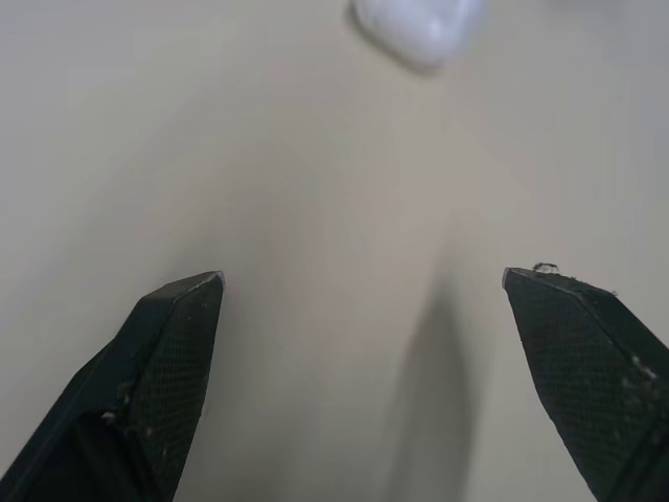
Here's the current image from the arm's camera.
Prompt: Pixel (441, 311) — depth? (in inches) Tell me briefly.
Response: Roughly 5.1 inches from the viewpoint.

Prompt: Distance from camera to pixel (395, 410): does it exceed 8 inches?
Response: No.

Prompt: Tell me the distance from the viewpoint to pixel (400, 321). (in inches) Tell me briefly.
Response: Roughly 4.9 inches.

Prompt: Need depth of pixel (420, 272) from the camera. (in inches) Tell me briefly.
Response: Roughly 5.2 inches.

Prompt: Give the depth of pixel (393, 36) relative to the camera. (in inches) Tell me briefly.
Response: Looks like 6.7 inches.

